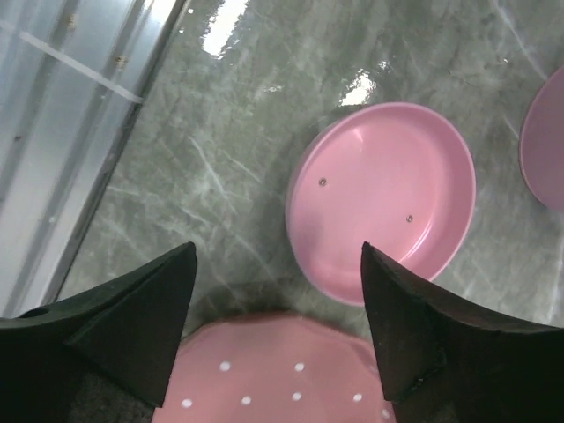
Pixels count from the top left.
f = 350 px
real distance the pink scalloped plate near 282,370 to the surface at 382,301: 15.2 cm.
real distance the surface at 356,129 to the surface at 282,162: 4.7 cm.
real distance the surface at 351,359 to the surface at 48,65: 25.3 cm.
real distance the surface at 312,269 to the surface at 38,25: 19.2 cm.
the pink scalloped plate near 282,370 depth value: 23.6 cm.
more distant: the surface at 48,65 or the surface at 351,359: The surface at 351,359.
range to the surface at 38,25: 17.7 cm.
